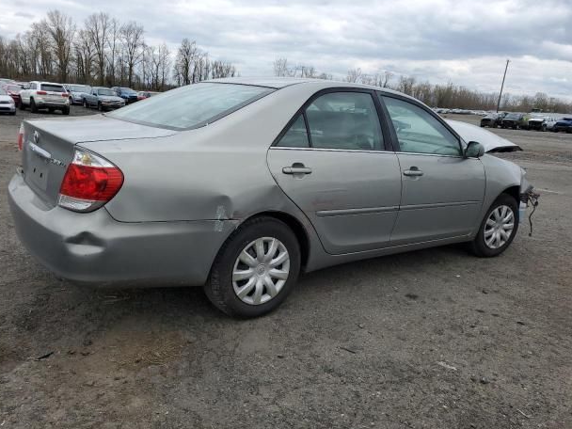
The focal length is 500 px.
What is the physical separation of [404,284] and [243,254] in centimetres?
169

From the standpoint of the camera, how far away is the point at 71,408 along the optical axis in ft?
7.80

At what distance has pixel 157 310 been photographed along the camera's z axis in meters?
3.42

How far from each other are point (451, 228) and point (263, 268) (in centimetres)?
205

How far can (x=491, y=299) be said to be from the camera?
159 inches

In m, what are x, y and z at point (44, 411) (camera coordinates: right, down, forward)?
(-1.12, 0.92, 2.34)

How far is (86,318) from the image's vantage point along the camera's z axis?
3.24 metres

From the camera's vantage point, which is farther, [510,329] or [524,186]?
[524,186]

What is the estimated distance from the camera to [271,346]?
3.07 m

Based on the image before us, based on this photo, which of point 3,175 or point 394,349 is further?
point 3,175

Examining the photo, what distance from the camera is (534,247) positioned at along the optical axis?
5.65 meters

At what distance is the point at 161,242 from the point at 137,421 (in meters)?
0.93

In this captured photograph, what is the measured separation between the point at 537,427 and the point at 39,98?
86.4ft

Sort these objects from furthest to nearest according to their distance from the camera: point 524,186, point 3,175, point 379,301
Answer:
point 3,175, point 524,186, point 379,301

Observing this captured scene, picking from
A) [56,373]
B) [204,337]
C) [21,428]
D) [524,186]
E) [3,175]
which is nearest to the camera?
[21,428]

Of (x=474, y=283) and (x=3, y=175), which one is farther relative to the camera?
(x=3, y=175)

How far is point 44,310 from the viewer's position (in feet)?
10.8

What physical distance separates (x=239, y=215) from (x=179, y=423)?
47.9 inches

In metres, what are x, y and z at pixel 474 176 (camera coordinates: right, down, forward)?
(1.72, -0.35, 4.57)

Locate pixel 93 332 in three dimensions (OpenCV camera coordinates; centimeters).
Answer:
(-118, 72, 308)

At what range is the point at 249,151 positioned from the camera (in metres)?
3.12

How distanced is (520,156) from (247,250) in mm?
18144

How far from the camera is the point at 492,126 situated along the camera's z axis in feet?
162
